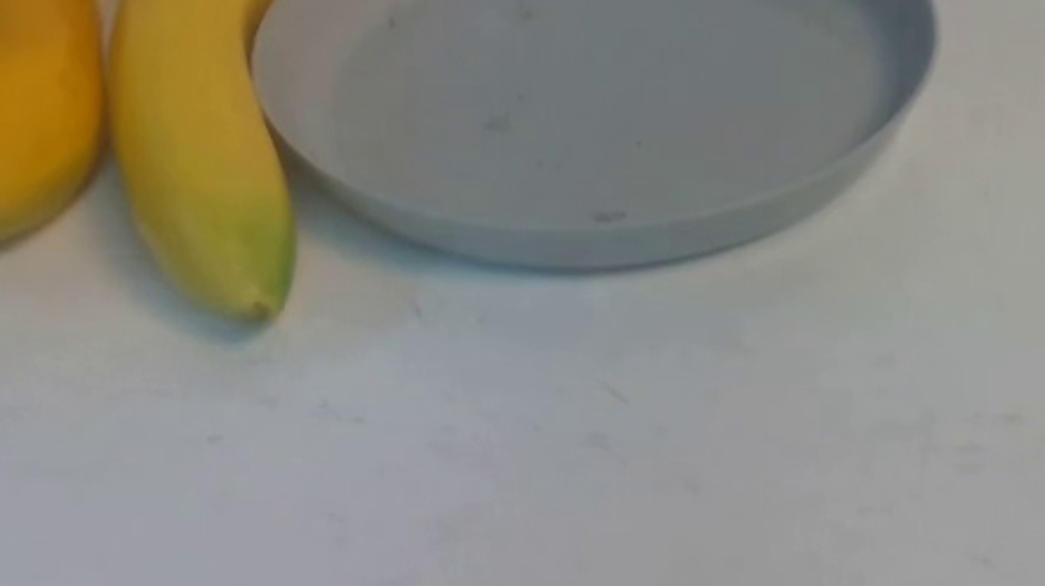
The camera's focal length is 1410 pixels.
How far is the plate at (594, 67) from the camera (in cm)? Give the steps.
Real span ≈ 16.6 cm
Opposite edges: (260, 93), (934, 45)
Span in the image = √((934 − 260)² + (93 − 45)²) = 676 px
Depth = focal length × real span / span in the image = 1410 × 16.6 / 676 = 34.6 cm
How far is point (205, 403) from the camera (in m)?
0.290
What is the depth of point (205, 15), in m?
0.345
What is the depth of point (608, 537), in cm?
26.4
